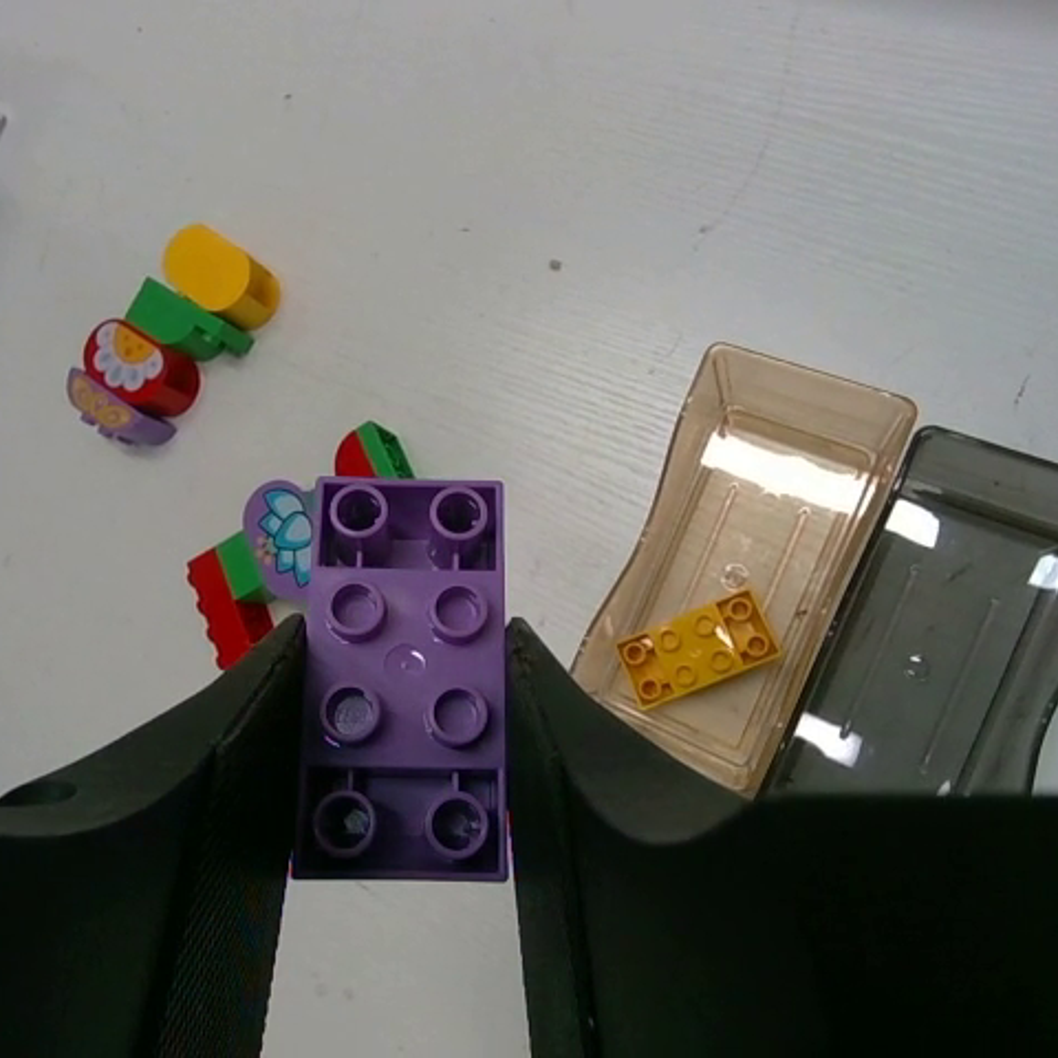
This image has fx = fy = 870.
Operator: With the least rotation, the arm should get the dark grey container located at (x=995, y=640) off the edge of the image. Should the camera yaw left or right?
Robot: Left.
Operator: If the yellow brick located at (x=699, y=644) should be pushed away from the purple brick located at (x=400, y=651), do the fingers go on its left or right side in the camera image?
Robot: Left.
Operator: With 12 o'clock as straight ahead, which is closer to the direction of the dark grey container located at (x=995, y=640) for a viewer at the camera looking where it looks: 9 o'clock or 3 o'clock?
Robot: 3 o'clock.
